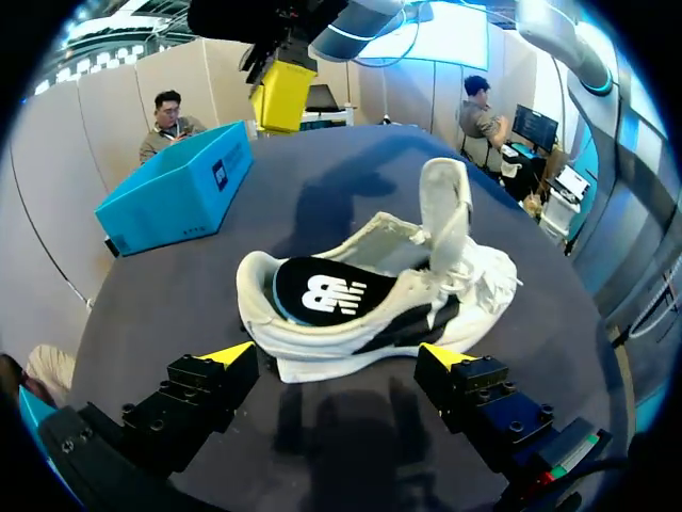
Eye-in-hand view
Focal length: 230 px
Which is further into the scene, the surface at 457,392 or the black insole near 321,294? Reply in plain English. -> Of the surface at 457,392 and the black insole near 321,294, the camera is farther from the black insole near 321,294.
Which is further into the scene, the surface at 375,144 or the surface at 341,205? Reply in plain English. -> Of the surface at 375,144 and the surface at 341,205, the camera is farther from the surface at 375,144.
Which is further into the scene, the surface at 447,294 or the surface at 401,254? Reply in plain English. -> Of the surface at 447,294 and the surface at 401,254, the camera is farther from the surface at 401,254.
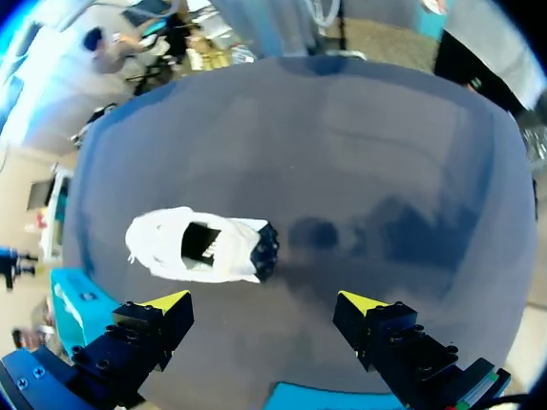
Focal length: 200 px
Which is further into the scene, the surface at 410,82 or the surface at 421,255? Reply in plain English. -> Of the surface at 410,82 and the surface at 421,255, the camera is farther from the surface at 410,82.
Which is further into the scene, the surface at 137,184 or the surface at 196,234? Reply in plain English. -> Of the surface at 137,184 and the surface at 196,234, the camera is farther from the surface at 137,184.
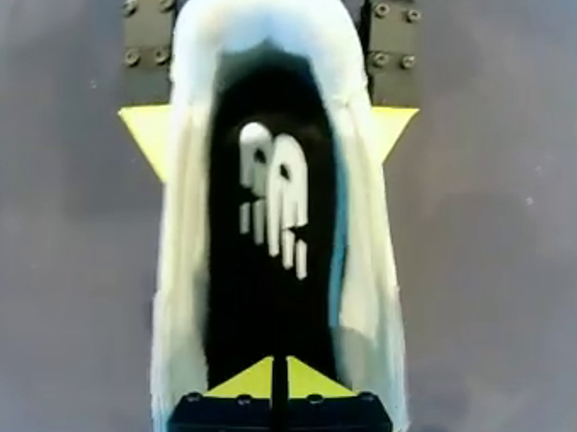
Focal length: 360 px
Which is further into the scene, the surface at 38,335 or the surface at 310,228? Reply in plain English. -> Of the surface at 38,335 and the surface at 310,228, the camera is farther from the surface at 38,335.
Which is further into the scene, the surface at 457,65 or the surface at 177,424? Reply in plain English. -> Of the surface at 457,65 and the surface at 177,424, the camera is farther from the surface at 457,65.
